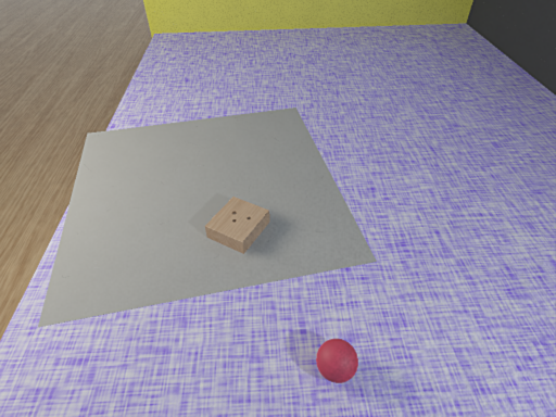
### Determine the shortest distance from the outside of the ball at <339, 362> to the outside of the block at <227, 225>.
0.170 m

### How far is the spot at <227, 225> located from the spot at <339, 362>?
0.239 m

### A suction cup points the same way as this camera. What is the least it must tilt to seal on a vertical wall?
44 degrees

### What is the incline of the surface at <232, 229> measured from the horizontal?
0 degrees

